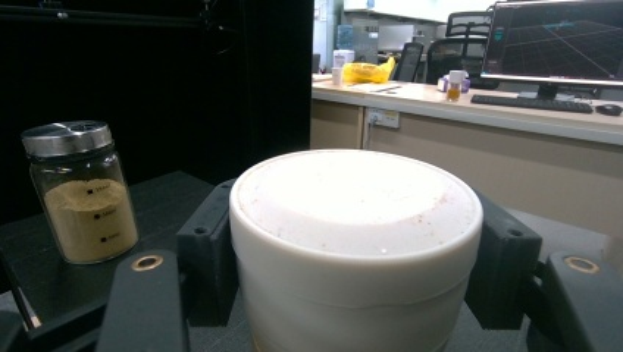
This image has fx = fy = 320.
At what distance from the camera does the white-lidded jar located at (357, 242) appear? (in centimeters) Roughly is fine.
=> About 6 centimeters
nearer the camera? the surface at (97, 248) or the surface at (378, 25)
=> The surface at (97, 248)
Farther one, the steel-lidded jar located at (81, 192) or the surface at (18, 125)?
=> The surface at (18, 125)
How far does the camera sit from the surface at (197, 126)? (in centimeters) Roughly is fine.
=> About 148 centimeters
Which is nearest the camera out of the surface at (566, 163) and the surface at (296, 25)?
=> The surface at (566, 163)
